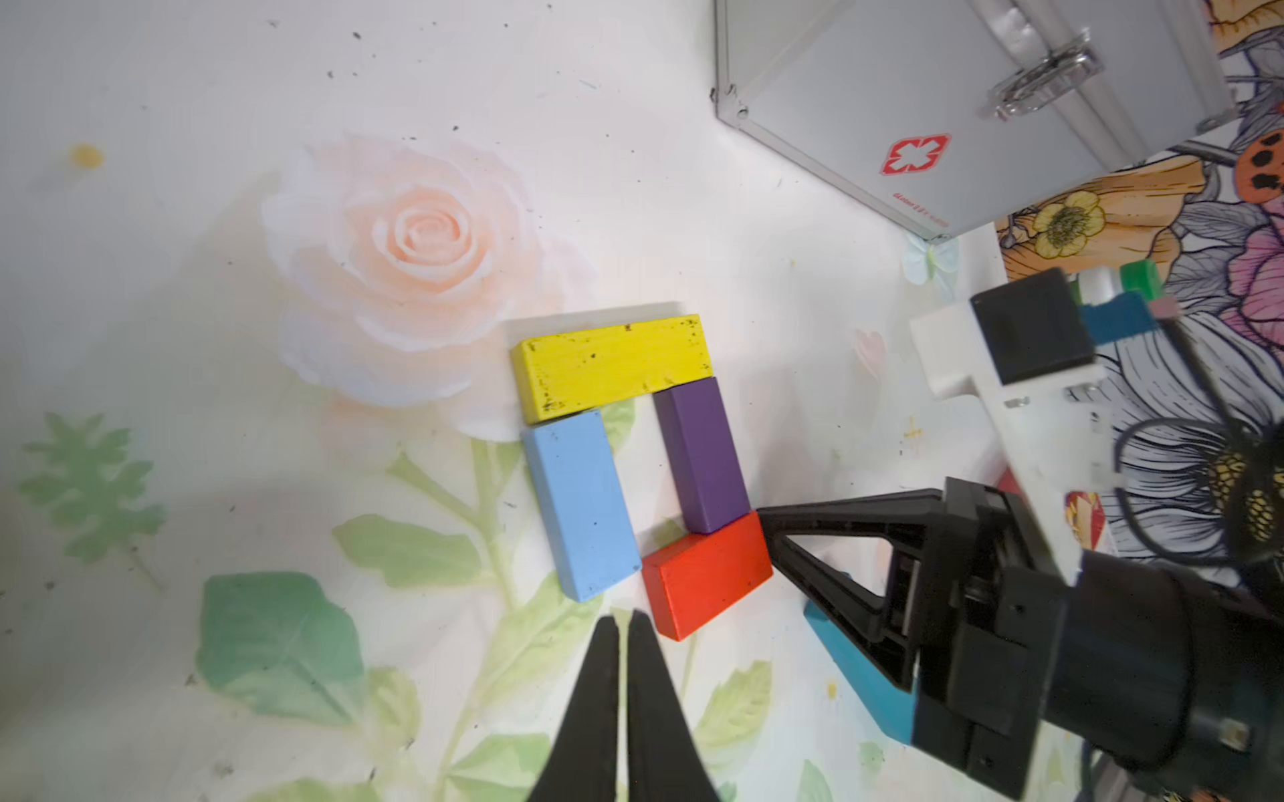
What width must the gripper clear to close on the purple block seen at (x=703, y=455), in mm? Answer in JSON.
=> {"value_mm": 32}
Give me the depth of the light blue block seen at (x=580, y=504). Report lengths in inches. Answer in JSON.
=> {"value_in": 6.6}
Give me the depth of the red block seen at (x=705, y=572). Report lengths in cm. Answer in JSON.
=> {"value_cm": 19.1}
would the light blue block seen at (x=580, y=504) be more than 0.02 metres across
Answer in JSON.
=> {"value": true}
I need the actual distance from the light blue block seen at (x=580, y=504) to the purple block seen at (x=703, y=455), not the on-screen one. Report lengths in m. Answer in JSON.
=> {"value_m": 0.063}
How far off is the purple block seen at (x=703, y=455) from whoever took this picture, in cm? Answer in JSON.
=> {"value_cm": 20.1}
